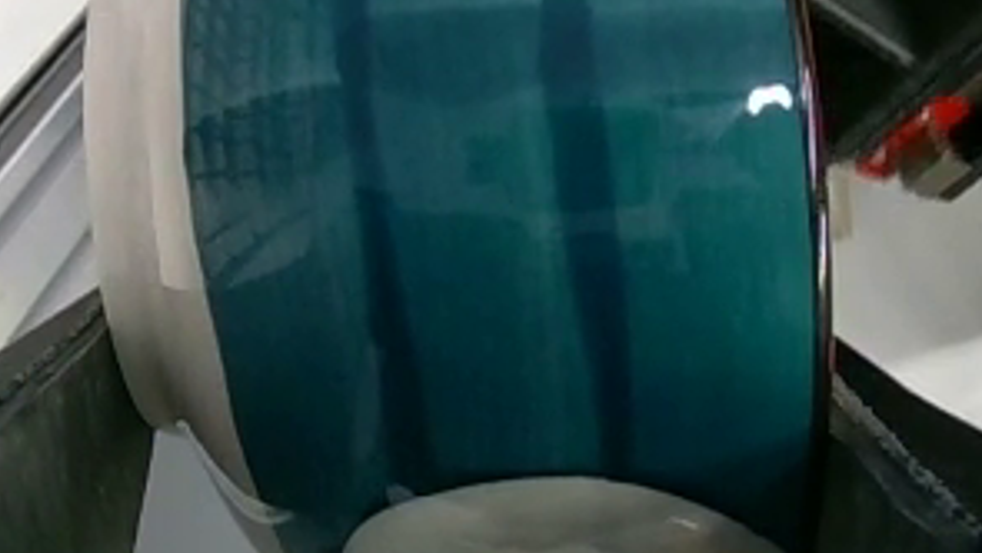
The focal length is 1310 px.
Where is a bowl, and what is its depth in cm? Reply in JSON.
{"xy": [454, 131], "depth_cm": 9.9}
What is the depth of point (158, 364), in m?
0.121
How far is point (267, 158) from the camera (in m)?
0.101
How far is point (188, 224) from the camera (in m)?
0.105
